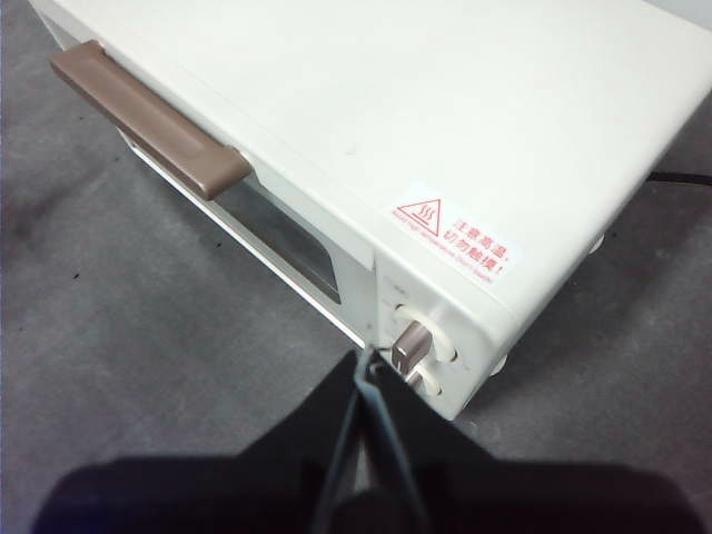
Prompt: Camera-wise, pixel [162, 357] or pixel [463, 268], which is closer?
Response: Pixel [463, 268]

Prompt: Camera-wise, pixel [655, 190] or pixel [297, 268], which is closer?
Response: Pixel [297, 268]

Prompt: Camera-wise, pixel [190, 414] or pixel [669, 48], which is closer?
Response: Pixel [669, 48]

Prompt: the depth at pixel [138, 446]?
Response: About 36.2 centimetres

Prompt: Taking depth into account, what's the distance between pixel [162, 357] and pixel [669, 48]?
Response: About 38.7 centimetres

